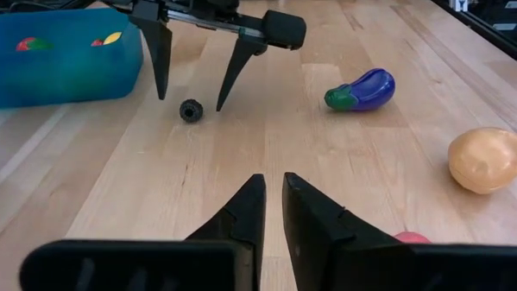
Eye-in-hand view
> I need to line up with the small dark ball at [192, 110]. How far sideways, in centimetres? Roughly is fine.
6 cm left
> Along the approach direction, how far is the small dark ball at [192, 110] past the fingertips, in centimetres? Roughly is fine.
18 cm
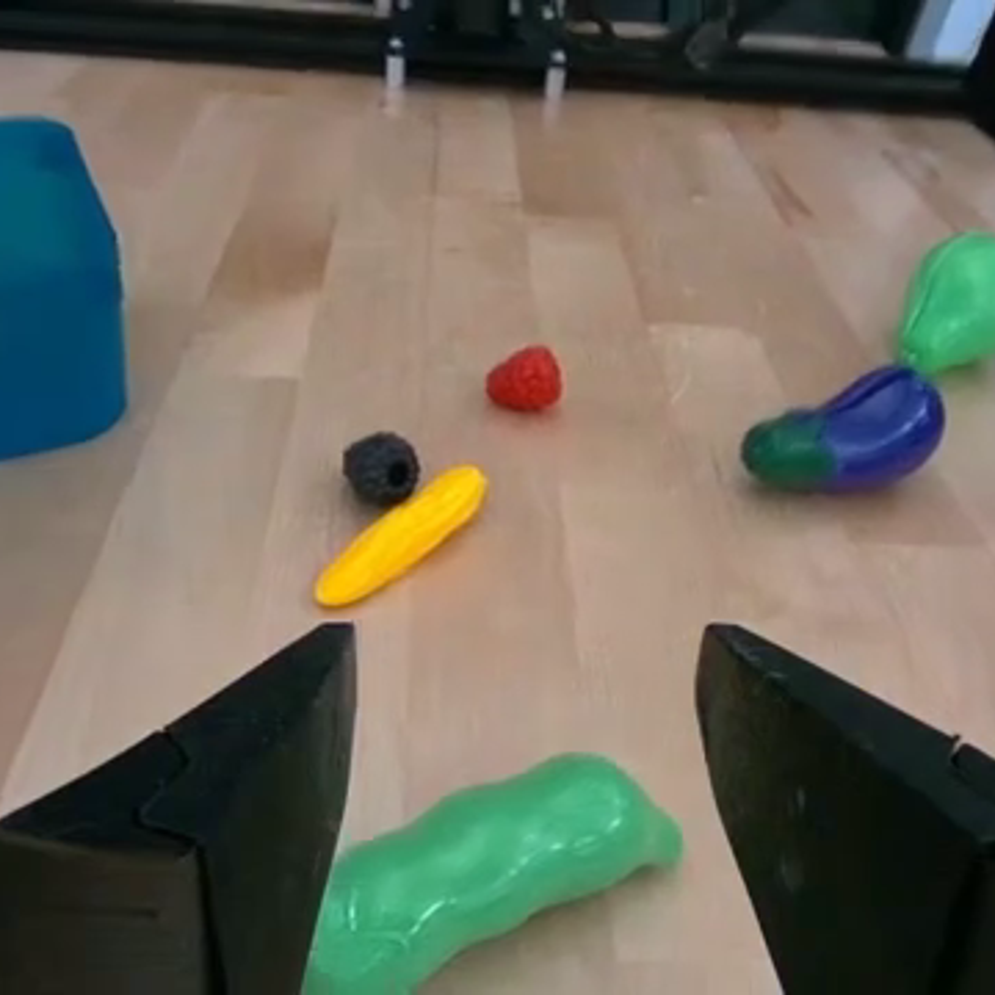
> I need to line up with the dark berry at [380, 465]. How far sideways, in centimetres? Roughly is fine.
3 cm left
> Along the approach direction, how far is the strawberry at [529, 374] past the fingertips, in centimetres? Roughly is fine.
22 cm
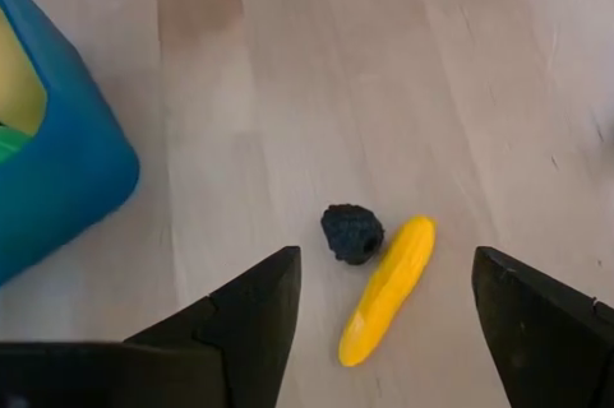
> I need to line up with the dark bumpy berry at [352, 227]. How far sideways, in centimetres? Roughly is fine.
1 cm left
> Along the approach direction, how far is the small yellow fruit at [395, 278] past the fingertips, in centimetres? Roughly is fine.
4 cm
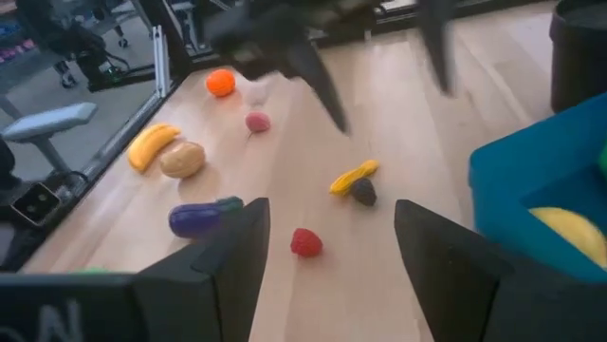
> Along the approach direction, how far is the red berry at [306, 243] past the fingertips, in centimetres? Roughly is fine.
13 cm
